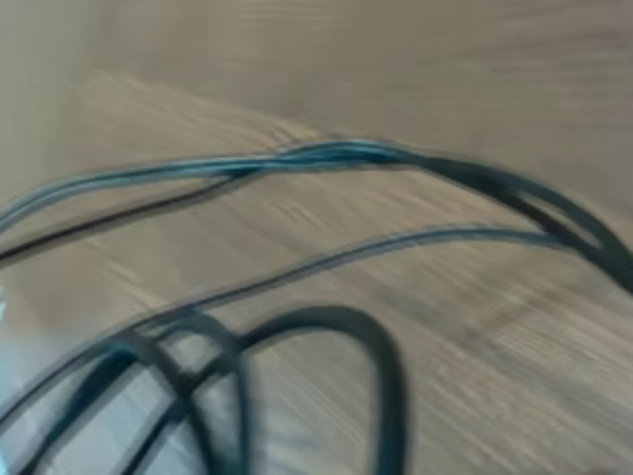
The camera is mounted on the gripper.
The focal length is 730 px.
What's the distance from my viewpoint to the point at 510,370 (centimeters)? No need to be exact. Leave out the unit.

32

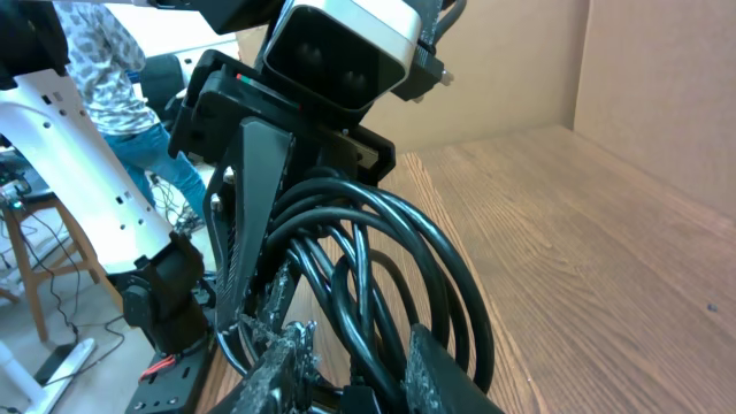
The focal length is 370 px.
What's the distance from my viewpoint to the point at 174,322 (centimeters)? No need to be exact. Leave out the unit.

42

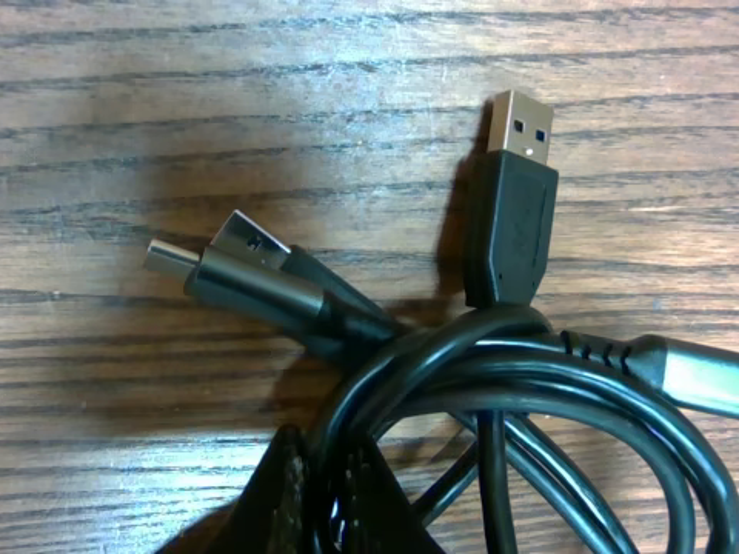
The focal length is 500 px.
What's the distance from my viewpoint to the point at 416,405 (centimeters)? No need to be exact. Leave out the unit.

9

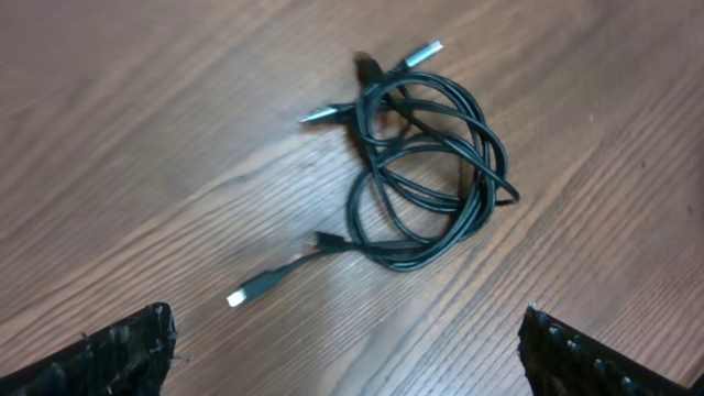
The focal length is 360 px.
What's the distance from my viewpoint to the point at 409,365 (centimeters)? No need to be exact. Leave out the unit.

27

